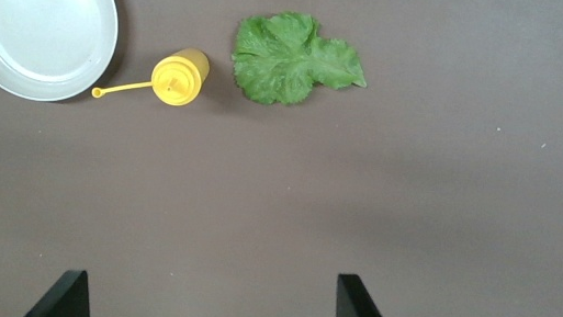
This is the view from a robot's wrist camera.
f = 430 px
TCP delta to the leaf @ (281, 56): right 6.0 centimeters, then up 10.7 centimeters, then forward 37.7 centimeters
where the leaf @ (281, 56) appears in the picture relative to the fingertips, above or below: above
